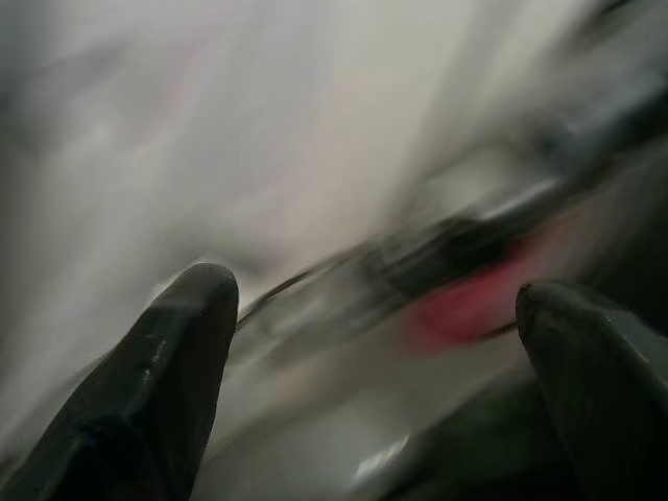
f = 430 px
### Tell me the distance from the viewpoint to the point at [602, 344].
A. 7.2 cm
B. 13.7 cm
A

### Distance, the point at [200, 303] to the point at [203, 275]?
1.3 cm

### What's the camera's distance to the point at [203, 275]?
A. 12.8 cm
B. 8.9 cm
B

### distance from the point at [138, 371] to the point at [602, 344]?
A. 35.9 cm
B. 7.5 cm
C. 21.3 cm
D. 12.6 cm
B

